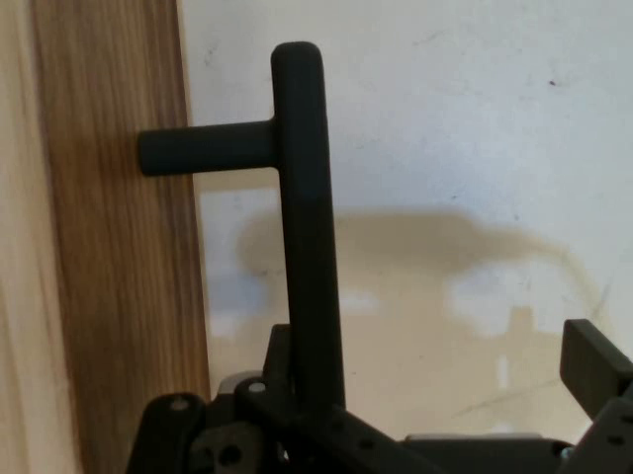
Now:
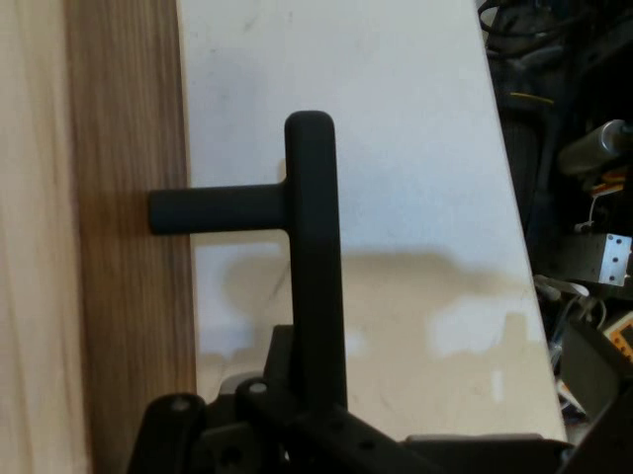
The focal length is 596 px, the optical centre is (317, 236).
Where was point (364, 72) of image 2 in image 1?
out of view
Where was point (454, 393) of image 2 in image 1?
out of view
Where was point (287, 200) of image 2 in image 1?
moved
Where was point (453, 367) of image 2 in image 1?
out of view
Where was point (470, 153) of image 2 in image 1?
out of view
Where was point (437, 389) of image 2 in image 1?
out of view
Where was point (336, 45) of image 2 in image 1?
out of view
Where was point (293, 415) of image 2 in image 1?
on the gripper
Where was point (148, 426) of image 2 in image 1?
on the gripper
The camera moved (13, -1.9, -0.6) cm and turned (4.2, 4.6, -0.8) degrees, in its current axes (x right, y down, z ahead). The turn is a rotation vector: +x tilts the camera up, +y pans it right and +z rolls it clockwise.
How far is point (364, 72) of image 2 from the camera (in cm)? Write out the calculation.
Match in image 1: out of view, so can't triangulate
Depth by eye ≈ 24.0 cm
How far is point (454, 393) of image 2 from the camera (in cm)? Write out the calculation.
Match in image 1: out of view, so can't triangulate
Depth by eye ≈ 24.0 cm
